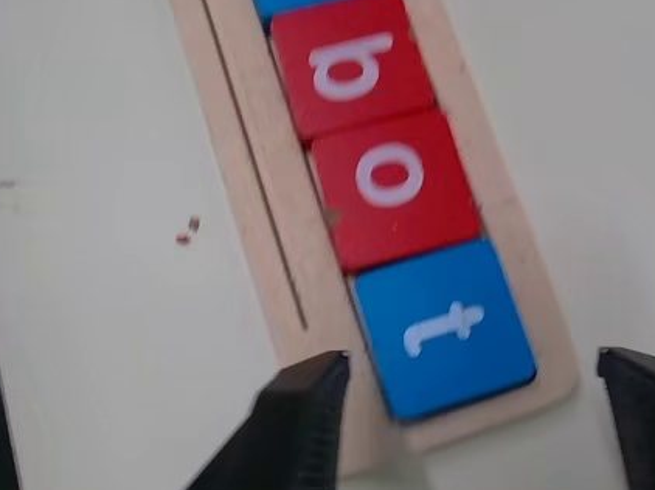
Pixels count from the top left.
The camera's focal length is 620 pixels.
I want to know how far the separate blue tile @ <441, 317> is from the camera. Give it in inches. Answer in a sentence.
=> The separate blue tile @ <441, 317> is at a depth of 5.2 in.
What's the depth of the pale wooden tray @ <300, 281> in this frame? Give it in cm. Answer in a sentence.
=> Along the camera's viewing axis, the pale wooden tray @ <300, 281> is 14.0 cm out.
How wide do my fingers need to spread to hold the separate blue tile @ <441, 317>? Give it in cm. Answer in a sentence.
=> The true width of the separate blue tile @ <441, 317> is 3.2 cm.
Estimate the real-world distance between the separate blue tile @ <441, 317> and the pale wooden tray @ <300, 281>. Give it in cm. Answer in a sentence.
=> Measured point to point, the separate blue tile @ <441, 317> and the pale wooden tray @ <300, 281> are 3.4 cm apart.
